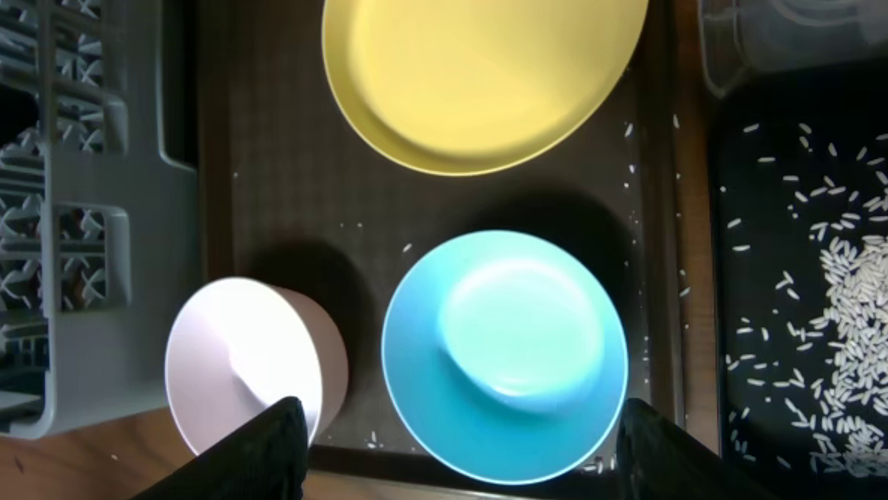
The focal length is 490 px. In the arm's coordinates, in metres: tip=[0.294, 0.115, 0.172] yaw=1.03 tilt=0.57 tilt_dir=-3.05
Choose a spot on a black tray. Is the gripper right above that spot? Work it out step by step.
Black tray: pixel (326, 218)
Going straight down, the gripper lands at: (573, 334)
Gap right in the picture ≈ -0.158 m
Gap up in the picture ≈ 0.066 m
Picture right, in the arm's axes = (cos(yaw), sin(yaw)) = (cos(1.03), sin(1.03)) = (0.515, 0.857)
Picture up, in the arm's axes = (-sin(yaw), cos(yaw)) = (-0.857, 0.515)
Move = gap right × picture right + gap up × picture up = -0.158 × (0.515, 0.857) + 0.066 × (-0.857, 0.515) = (-0.138, -0.101) m
Target = tip + move = (0.294, 0.115) + (-0.138, -0.101) = (0.156, 0.014) m
Length of the move = √((-0.138)² + (-0.101)²) = 0.171 m
Lined up (within 0.02 m)? 0.171 ≥ 0.02, so no
